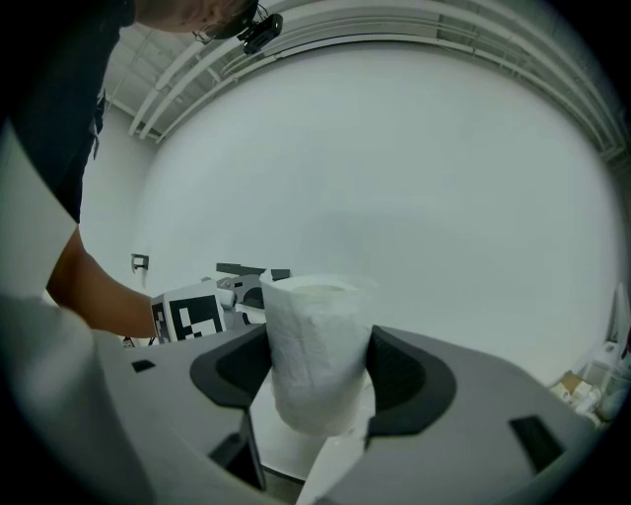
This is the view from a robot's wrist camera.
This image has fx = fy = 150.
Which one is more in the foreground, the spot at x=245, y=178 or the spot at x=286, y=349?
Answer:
the spot at x=286, y=349
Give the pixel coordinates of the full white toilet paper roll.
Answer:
x=315, y=349
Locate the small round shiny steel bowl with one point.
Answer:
I can't spot any small round shiny steel bowl.
